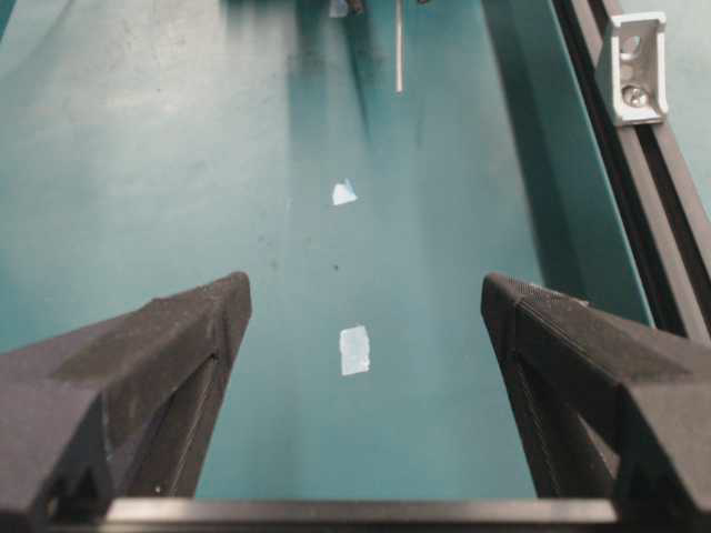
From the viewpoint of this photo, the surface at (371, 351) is 24.8 cm away.
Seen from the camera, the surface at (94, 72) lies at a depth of 34.3 cm.
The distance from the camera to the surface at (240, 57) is 34.2 cm.
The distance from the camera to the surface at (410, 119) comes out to 31.0 cm.
